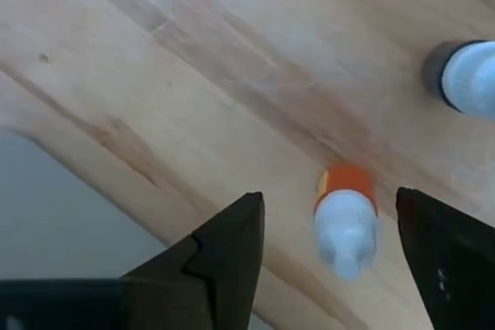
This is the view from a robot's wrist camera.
The physical width of the small orange bottle comes out to fifteen millimetres.
The camera sees the small orange bottle at a depth of eighty-seven millimetres.
